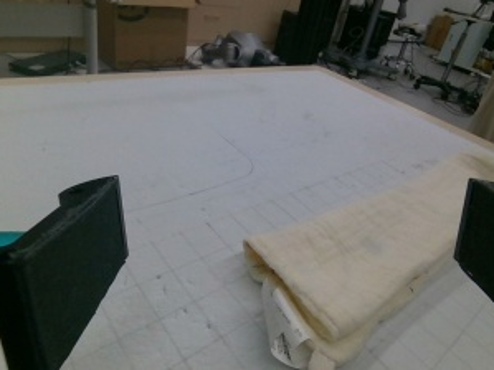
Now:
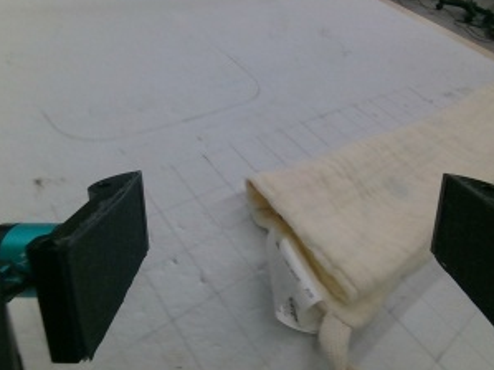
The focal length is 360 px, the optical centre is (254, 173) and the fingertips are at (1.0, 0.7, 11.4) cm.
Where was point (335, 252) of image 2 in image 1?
[319, 298]
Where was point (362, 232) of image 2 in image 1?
[342, 282]
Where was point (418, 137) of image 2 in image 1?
[390, 203]
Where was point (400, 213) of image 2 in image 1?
[375, 267]
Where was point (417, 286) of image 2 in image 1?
[394, 330]
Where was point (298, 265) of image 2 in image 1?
[288, 309]
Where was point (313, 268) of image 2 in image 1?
[301, 312]
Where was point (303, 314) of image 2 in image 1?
[294, 352]
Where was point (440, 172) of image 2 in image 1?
[408, 232]
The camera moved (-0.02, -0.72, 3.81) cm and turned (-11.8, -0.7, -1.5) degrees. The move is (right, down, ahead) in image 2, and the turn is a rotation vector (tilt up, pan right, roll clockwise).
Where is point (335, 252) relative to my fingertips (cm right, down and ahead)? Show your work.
Same point in image 1: (319, 298)
Lens distortion: small
With the camera's turn undone = (319, 298) rotated by (11.8, 0.7, 1.5) degrees = (318, 221)
Disparity in y = 221 - 252 = -31 px
Pixels from centre = 221 - 173 = 48 px
Depth = (focal length · move down - pixels from centre · move ahead) / disparity = (360 · (-0.72) - 48 · 3.81) / (-31) = (-259.2 - 182.88) / (-31) = -442.08 / (-31) = 14.3 cm
Right of the camera = (x - centre x) · depth / focal length = (335 - 254) · 14.3 / 360 = 3.2 cm
Down from the camera = (y - centre y) · depth / focal length = (252 - 173) · 14.3 / 360 = 3.1 cm
Offset = (right, down, depth) - fingertips = (3.2, 3.1, 14.3) - (1.0, 0.7, 11.4) = (2.2, 2.4, 2.9) cm
Would closing now pinch that exact spot? no
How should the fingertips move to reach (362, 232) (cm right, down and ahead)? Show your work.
Same point in image 1: (342, 282)
Lens distortion: small
With the camera's turn undone = (342, 282) rotated by (11.8, 0.7, 1.5) degrees = (341, 207)
Disparity in y = 207 - 232 = -25 px
Pixels from centre = 207 - 173 = 34 px
Depth = (focal length · move down - pixels from centre · move ahead) / disparity = (360 · (-0.72) - 34 · 3.81) / (-25) = (-259.2 - 129.54) / (-25) = -388.74 / (-25) = 15.5 cm
Right of the camera = (x - centre x) · depth / focal length = (362 - 254) · 15.5 / 360 = 4.7 cm
Down from the camera = (y - centre y) · depth / focal length = (232 - 173) · 15.5 / 360 = 2.5 cm
Offset = (right, down, depth) - fingertips = (4.7, 2.5, 15.5) - (1.0, 0.7, 11.4) = (3.7, 1.8, 4.1) cm
Would closing now pinch that exact spot? no
